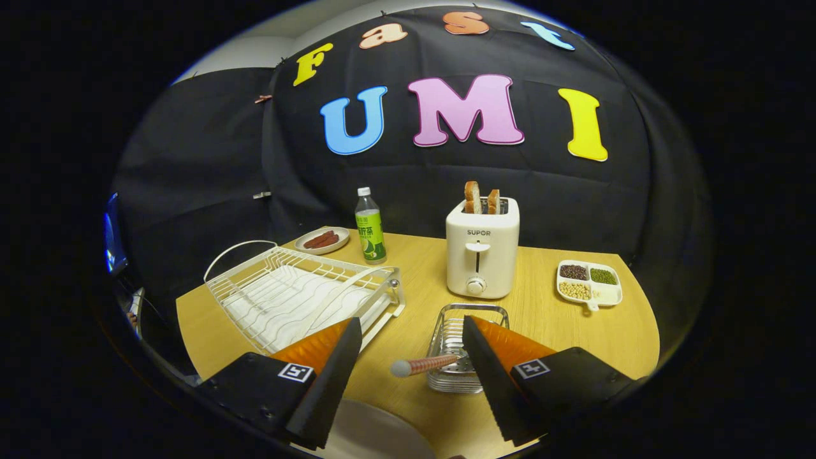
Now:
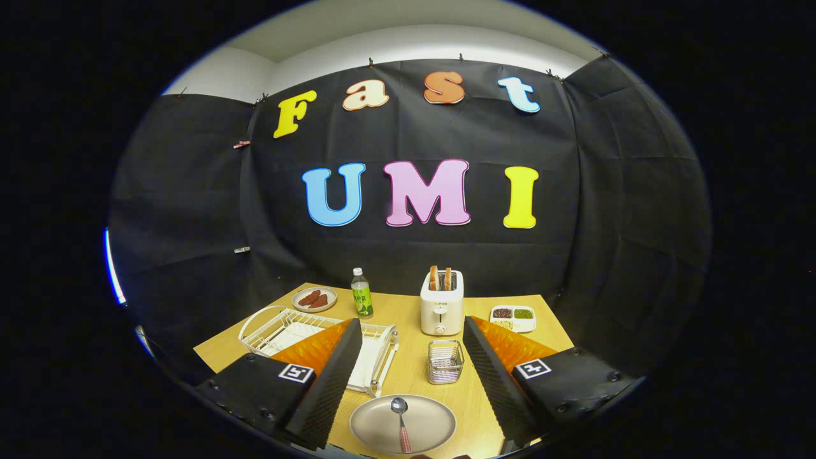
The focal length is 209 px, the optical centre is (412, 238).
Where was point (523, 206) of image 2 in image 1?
[589, 133]
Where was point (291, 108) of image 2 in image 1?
[308, 60]
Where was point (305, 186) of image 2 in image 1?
[323, 119]
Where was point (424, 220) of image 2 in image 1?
[463, 138]
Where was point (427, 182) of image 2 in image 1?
[462, 96]
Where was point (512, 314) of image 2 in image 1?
[587, 275]
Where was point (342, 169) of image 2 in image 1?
[361, 95]
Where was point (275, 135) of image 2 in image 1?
[295, 83]
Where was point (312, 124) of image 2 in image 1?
[330, 67]
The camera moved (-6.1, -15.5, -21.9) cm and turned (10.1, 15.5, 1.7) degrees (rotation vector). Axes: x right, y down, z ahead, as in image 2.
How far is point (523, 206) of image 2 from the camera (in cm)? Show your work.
Match in image 1: (589, 133)
Lens distortion: too large to triangulate
Estimated depth ≈ 79.3 cm
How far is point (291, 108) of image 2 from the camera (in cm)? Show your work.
Match in image 1: (308, 60)
Lens distortion: too large to triangulate
Estimated depth ≈ 78.6 cm
